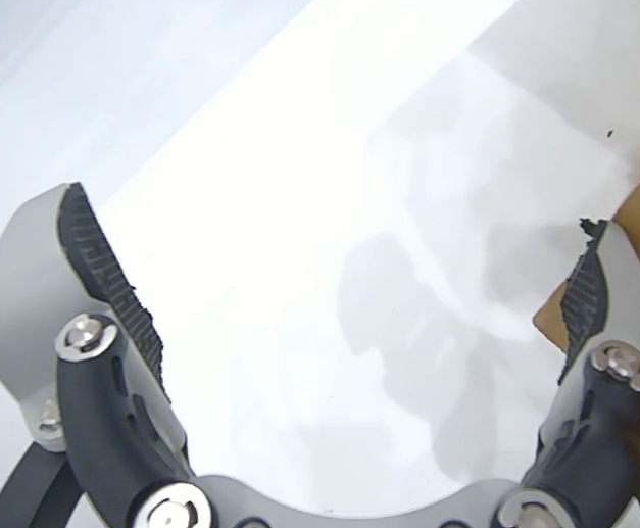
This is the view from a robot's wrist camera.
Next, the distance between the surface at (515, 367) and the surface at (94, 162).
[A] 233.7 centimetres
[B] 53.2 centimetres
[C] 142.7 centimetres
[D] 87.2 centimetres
C
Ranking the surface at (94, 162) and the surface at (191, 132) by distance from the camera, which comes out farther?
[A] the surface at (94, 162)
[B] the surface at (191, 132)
A
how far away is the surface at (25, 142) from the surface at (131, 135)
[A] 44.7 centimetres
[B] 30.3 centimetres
A
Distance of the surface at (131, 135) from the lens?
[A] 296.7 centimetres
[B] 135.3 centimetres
B
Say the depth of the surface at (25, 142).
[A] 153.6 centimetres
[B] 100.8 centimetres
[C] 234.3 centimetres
A
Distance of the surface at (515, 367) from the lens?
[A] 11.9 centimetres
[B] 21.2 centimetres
B
